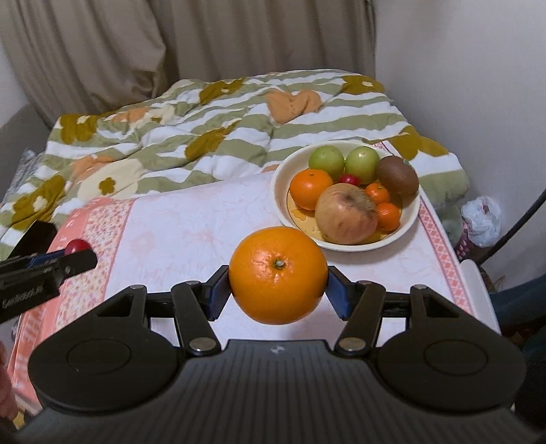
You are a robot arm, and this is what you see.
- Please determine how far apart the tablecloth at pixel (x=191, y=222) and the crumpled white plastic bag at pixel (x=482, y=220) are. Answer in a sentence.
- It's about 77.6 centimetres.
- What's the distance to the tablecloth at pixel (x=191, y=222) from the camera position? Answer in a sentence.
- I'd say 36.4 centimetres.
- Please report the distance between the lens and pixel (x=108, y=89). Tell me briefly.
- Looks like 111.0 centimetres.
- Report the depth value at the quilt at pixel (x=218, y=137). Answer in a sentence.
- Its depth is about 78.9 centimetres.
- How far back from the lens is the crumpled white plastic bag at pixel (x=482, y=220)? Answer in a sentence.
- I'd say 58.3 centimetres.
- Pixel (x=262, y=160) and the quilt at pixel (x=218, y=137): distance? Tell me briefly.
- Estimated: 17.8 centimetres.
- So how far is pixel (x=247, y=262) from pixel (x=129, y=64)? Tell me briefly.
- About 143.9 centimetres, straight-line.
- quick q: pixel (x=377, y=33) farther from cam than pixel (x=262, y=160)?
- Yes.
